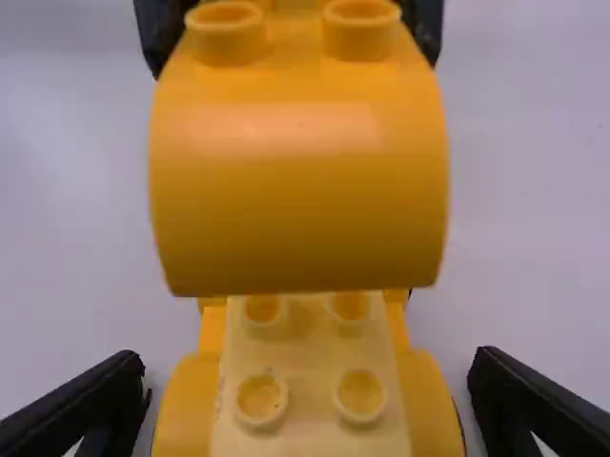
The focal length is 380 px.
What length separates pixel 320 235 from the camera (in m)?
0.043

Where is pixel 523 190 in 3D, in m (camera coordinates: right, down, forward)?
(0.094, -0.018, 0.161)

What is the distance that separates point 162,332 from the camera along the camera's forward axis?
4.55 inches

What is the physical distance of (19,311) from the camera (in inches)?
4.70

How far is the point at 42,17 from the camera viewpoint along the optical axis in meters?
0.287

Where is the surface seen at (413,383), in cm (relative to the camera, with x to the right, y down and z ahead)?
(2.1, 3.0, 7.4)

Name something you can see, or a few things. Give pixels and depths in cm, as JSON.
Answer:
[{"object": "yellow rounded block", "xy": [300, 190], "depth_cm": 4.1}]

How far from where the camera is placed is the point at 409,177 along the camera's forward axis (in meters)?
0.041

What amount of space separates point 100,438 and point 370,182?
0.274 feet

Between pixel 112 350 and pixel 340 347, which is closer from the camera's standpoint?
pixel 340 347

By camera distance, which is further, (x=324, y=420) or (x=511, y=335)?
(x=511, y=335)

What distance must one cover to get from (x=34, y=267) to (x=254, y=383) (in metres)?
0.110

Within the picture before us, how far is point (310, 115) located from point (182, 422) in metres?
0.058

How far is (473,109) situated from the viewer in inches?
8.05

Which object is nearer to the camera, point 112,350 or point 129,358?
point 129,358

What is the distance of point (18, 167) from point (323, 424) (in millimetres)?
181

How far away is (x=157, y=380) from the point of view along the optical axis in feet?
0.347

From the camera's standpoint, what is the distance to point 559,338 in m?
0.116
